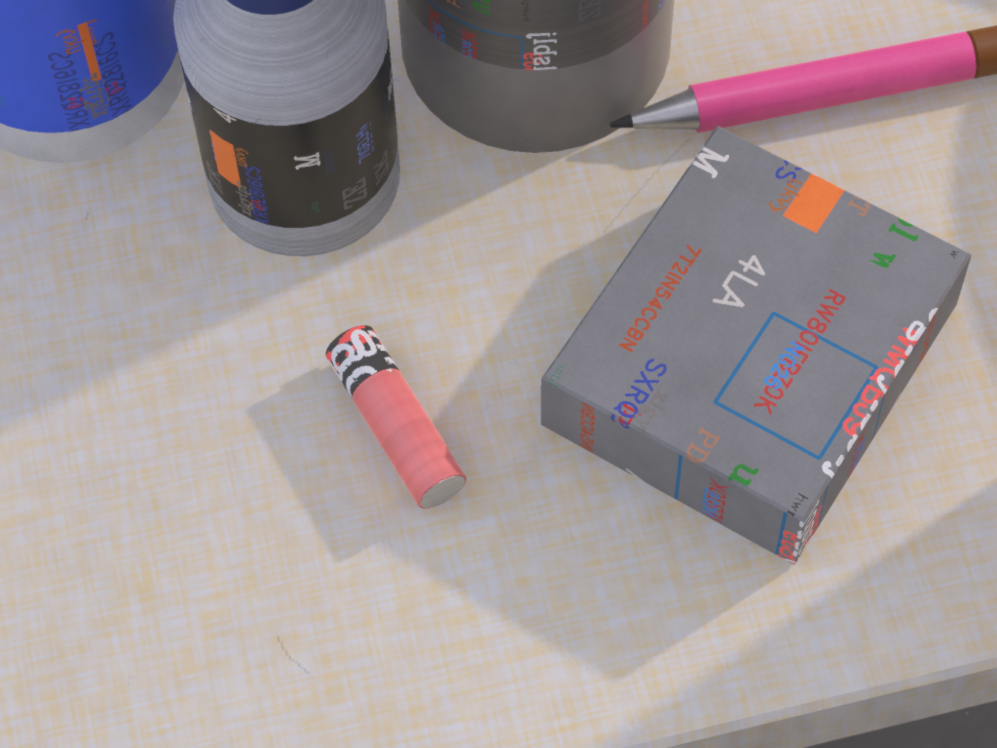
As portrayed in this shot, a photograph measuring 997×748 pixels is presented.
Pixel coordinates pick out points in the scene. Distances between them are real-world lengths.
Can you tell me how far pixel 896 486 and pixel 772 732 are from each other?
72 millimetres

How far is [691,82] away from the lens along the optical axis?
713mm

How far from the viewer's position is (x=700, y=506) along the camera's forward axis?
0.648 m

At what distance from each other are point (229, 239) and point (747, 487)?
0.162m

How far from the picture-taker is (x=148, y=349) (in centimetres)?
67.6

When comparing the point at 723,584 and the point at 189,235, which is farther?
the point at 189,235

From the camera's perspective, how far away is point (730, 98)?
0.695 metres

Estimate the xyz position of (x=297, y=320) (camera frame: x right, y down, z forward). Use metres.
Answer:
(-0.053, -0.014, 0.680)

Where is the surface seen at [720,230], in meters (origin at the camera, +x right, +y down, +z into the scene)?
(0.057, -0.037, 0.659)

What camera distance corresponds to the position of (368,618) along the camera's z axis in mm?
640

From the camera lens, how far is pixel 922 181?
0.697m

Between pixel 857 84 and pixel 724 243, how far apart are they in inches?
2.90

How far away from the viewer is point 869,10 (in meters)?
0.724

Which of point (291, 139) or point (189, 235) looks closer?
point (291, 139)

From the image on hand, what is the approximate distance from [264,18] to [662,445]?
142 millimetres

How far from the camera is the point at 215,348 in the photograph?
67.6 centimetres
